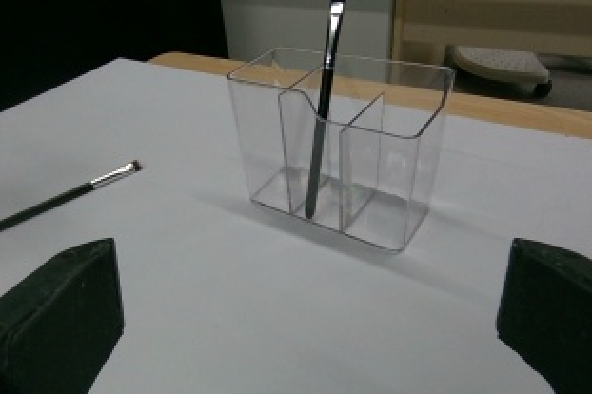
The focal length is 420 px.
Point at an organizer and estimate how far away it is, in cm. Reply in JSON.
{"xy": [282, 117], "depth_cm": 25.4}
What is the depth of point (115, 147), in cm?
42.6
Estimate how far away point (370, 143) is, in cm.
22.7
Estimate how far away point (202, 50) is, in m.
1.692
